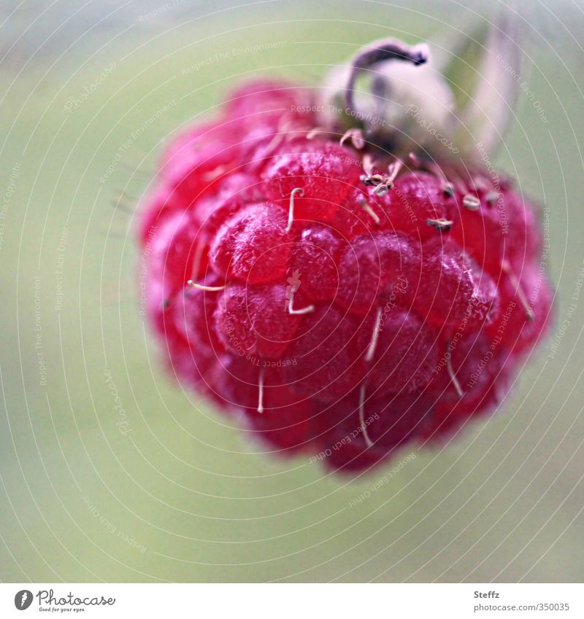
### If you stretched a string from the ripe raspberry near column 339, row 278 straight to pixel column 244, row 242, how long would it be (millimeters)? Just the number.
4

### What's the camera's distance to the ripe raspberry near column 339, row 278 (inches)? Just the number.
1.5

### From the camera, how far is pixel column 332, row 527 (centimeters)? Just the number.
5.2

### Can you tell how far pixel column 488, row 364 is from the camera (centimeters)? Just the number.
4.1

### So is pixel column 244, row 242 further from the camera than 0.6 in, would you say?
yes

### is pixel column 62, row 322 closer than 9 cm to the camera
yes

